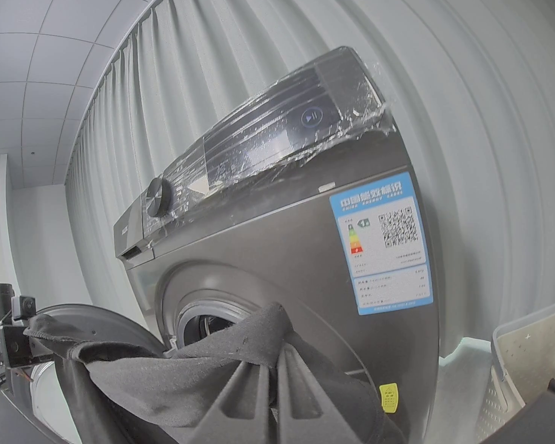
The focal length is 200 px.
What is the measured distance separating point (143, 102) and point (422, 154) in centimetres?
158.0

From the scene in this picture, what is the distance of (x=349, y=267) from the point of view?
0.537 feet

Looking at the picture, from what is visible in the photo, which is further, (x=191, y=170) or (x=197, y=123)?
(x=197, y=123)

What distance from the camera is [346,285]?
0.167 m

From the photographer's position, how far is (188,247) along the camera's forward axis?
257mm

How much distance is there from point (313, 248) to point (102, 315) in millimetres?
443

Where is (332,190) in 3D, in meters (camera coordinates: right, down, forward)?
(0.046, -0.027, 0.161)

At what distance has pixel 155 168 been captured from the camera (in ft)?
3.444

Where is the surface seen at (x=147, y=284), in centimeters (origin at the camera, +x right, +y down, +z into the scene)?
(-27.5, 12.8, 35.2)

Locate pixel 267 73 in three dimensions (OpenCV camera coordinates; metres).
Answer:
(-0.036, -0.611, 0.703)

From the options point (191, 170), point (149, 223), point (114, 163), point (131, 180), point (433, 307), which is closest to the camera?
point (433, 307)

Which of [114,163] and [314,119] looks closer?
[314,119]

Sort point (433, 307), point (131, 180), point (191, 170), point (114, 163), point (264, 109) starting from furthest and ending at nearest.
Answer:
point (114, 163), point (131, 180), point (191, 170), point (264, 109), point (433, 307)

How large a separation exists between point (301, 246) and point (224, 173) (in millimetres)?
112

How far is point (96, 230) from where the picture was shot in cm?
173.1

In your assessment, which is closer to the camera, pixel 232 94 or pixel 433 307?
pixel 433 307

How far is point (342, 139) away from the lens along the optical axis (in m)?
0.144

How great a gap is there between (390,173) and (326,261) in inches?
3.61

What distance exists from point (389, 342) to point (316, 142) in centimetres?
19.3

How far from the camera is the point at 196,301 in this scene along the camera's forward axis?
0.288m

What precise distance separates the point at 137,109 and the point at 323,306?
1.671 m

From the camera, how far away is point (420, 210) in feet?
0.441

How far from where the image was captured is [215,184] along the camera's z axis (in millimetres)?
209
